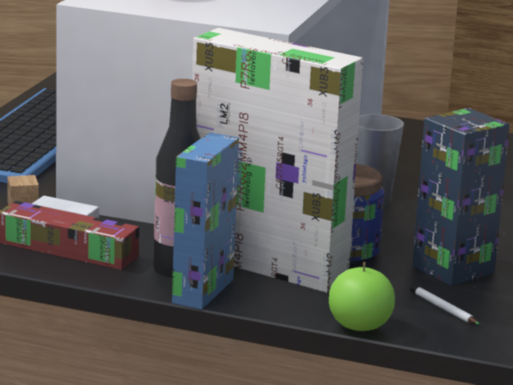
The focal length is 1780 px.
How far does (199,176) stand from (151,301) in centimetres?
17.0

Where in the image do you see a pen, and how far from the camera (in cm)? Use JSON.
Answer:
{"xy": [442, 304], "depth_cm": 203.1}

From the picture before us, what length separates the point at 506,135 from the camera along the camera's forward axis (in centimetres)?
207.3

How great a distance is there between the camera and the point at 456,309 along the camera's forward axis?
201.6 cm

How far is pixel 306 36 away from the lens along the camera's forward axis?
2.635 m

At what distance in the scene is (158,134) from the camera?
2.195 meters

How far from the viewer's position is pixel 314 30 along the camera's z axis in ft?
8.620

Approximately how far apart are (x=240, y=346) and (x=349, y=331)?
1.874 meters

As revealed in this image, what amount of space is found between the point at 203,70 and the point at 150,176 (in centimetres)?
21.0

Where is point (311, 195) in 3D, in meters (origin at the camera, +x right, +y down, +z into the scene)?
(0.063, 0.003, 2.035)

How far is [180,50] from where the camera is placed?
7.046ft

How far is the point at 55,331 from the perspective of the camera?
12.670ft

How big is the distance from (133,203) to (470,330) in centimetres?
48.7

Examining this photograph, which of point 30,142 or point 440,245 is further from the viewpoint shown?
point 30,142

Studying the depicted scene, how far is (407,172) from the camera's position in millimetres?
2453

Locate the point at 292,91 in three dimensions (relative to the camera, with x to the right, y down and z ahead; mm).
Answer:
(40, -114, 2007)

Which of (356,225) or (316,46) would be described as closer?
(356,225)
